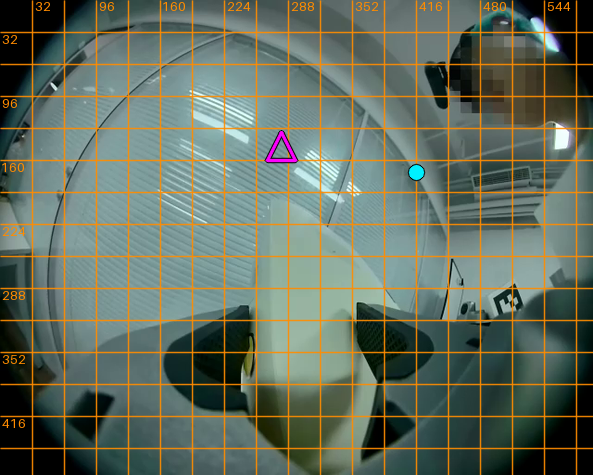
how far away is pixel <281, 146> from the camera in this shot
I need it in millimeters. 503 mm
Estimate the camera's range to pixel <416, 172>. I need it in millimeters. 1018 mm
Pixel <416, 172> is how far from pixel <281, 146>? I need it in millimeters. 1307 mm
